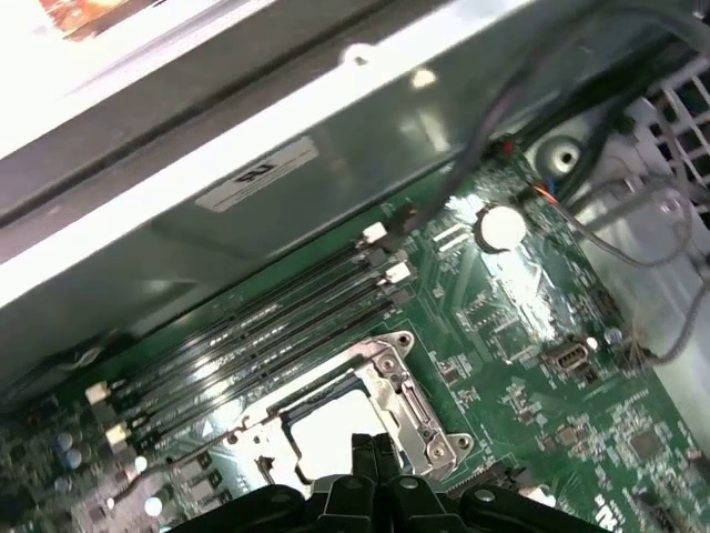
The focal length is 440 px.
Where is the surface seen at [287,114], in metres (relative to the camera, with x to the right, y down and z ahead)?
(-0.010, -0.023, 0.064)

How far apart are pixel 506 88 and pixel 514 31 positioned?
0.015 metres

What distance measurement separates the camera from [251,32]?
0.062 m

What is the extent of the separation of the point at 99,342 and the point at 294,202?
0.368 ft

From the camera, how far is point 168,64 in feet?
0.205

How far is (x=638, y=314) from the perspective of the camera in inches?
8.65

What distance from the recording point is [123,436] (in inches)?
7.45

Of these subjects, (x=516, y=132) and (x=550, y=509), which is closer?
(x=550, y=509)

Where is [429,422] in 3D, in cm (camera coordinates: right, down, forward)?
(3.4, 6.9, 20.0)

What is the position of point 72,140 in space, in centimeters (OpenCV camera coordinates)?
(-4.1, -1.9, 6.3)

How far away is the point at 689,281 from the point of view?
0.221m

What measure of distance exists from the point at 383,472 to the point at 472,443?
0.105 metres

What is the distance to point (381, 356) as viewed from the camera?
0.202 m

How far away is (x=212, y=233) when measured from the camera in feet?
0.419

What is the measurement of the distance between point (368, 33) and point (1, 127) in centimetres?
25.3

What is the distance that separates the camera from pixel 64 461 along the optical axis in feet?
0.680

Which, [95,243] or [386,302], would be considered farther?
[386,302]

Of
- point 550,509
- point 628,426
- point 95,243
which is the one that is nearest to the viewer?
point 95,243

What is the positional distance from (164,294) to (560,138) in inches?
8.05

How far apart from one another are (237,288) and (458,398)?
11.7cm

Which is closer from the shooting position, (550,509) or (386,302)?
(550,509)

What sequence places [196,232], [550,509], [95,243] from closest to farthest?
[95,243], [550,509], [196,232]

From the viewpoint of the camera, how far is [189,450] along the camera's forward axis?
206 mm
